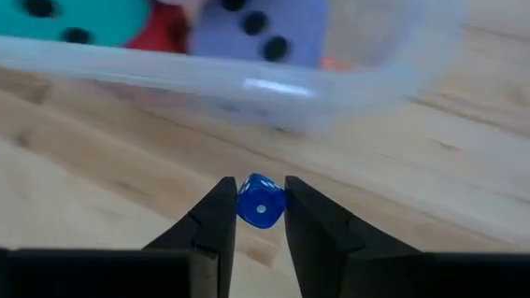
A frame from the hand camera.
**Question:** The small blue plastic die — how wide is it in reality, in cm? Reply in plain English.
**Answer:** 1.6 centimetres, roughly.

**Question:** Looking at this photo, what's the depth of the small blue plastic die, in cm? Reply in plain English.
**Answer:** Depth: 10.1 centimetres.

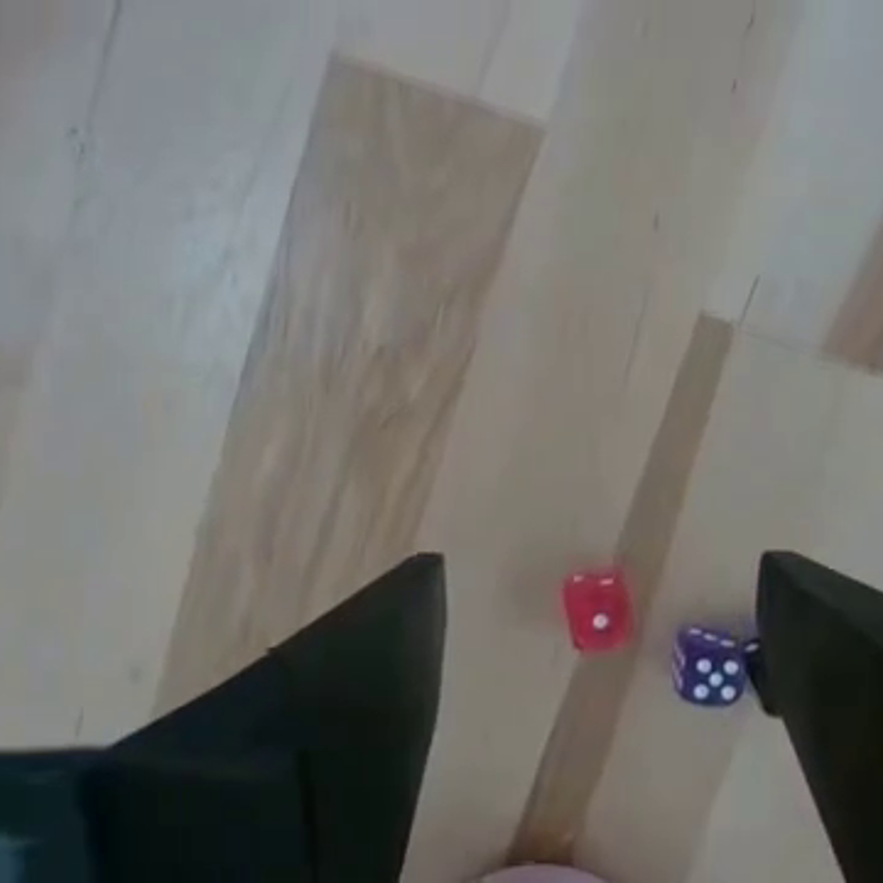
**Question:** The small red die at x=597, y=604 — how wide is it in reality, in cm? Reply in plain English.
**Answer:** 1.3 centimetres, roughly.

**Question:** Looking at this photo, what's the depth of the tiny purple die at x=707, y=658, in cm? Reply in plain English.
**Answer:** Depth: 17.3 centimetres.

